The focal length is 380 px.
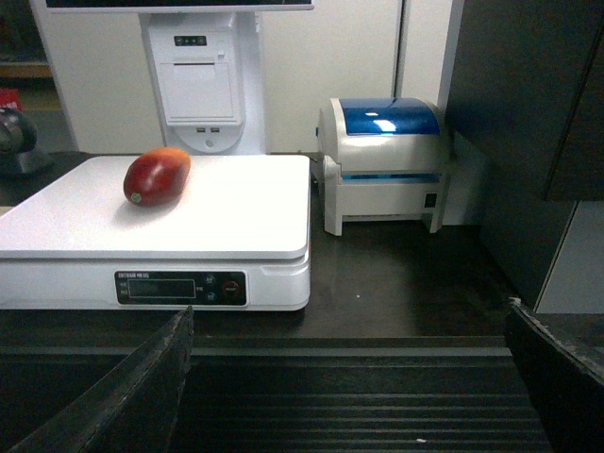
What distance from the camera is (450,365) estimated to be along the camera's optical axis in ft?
1.317

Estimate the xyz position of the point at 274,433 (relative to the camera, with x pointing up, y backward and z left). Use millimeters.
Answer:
(-236, -446, 40)

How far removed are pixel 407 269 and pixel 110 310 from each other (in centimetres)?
35.5

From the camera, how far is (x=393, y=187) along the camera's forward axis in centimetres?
52.1

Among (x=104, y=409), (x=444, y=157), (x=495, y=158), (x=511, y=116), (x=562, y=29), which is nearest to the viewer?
(x=104, y=409)

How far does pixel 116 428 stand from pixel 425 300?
0.411 metres

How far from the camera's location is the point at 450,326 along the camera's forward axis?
0.403m

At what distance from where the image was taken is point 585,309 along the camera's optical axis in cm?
40.8

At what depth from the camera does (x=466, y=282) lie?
1.530 feet

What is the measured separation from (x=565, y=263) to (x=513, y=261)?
0.080m

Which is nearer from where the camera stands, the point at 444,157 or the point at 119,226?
the point at 119,226

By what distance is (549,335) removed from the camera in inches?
3.31

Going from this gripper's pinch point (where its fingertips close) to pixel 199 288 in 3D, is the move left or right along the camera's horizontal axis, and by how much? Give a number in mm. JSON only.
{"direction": "left", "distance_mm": 116}

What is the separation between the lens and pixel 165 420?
0.277 feet

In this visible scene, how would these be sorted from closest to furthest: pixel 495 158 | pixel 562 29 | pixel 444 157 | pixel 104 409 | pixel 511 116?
pixel 104 409 < pixel 562 29 < pixel 511 116 < pixel 495 158 < pixel 444 157

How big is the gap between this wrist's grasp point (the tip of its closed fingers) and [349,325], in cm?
31.4

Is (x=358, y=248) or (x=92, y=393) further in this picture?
(x=358, y=248)

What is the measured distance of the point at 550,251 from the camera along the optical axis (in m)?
0.375

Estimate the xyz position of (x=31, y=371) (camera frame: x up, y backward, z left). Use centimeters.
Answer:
(-14.4, -39.4, 28.8)

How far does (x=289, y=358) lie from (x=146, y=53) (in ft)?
1.679

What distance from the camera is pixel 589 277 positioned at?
0.383 m

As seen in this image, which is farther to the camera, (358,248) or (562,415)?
(358,248)

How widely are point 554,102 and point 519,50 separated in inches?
3.00

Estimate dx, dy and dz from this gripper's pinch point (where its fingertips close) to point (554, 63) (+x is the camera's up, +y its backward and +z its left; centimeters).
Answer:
(14.9, -17.6, -17.3)

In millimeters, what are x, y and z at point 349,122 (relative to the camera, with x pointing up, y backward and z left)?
(150, -507, -56)

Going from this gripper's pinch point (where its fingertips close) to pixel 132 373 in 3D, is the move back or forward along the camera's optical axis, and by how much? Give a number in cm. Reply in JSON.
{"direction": "back", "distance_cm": 2.7}

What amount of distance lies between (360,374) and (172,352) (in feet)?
1.161
